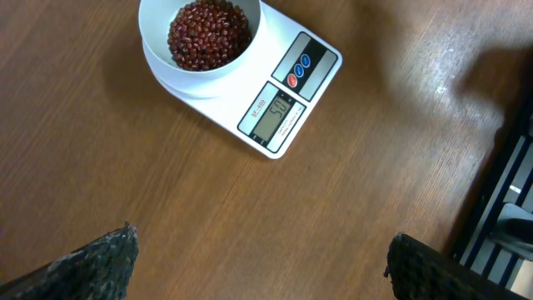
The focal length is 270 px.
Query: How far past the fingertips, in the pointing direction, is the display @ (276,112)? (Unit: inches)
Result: 9.1 in in the pointing direction.
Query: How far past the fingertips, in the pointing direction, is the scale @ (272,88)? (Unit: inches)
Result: 9.6 in in the pointing direction.
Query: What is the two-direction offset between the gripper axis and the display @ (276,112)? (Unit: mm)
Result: Move the gripper 12 mm right and 27 mm down.
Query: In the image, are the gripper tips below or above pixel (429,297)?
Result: In the image, the gripper tips are above pixel (429,297).
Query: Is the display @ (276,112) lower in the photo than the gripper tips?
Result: No.
